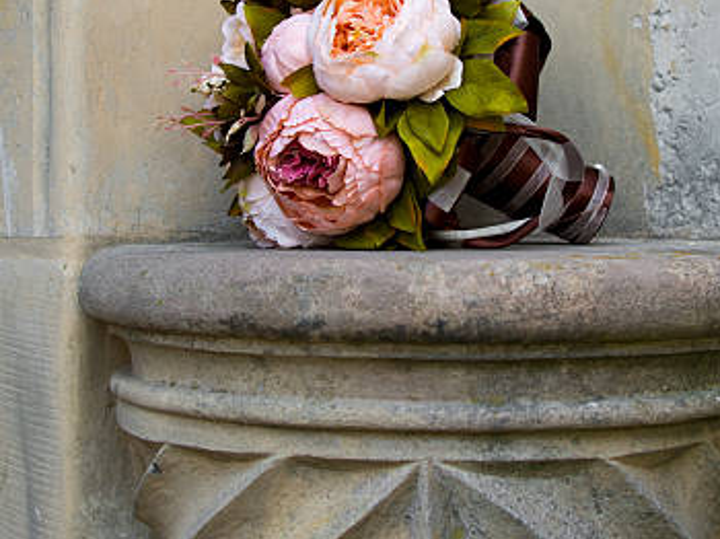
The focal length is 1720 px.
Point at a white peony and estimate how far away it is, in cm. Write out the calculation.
Position in the image: (385, 40)
Endpoints: (311, 36), (457, 42)
Apparent size = sqrt((457 - 311)^2 + (42 - 36)^2) = 146 px
Physical size: about 9.5 cm
Distance = focal length * physical size / apparent size = 1720 * 9.5 / 146 = 111.9 cm
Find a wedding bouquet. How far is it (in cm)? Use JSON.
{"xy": [387, 91], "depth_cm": 112.9}
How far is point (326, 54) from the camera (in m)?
1.12
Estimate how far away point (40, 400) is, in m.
1.27
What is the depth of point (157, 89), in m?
1.31
